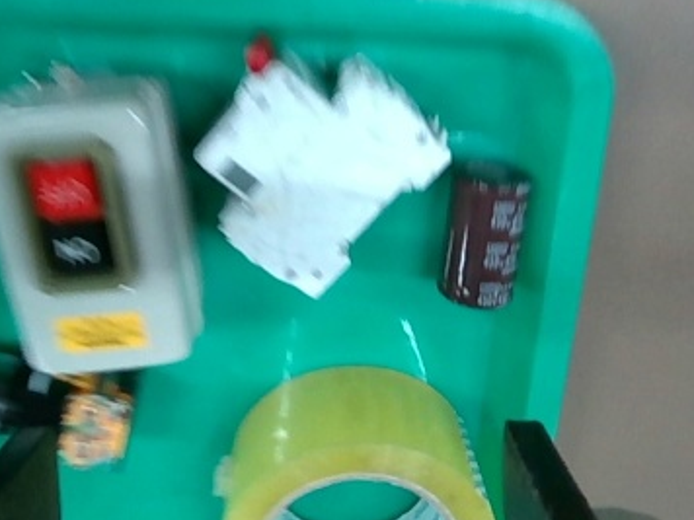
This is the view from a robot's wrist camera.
> Shove the dark capacitor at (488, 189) toward the tape: does it go left or right in this picture?
A: right
B: left
B
> Suppose something hits the tape on the side opposite the dark capacitor. Does the tape move right or left in the image?
A: right
B: left
A
> If the picture were mirrored top-to-bottom, would the dark capacitor then sit nearer the bottom edge than the tape?
A: yes
B: no
A
> If this photo were flipped top-to-bottom, on which side would the green tray at (513, 73) appear, right or left?
A: right
B: left
A
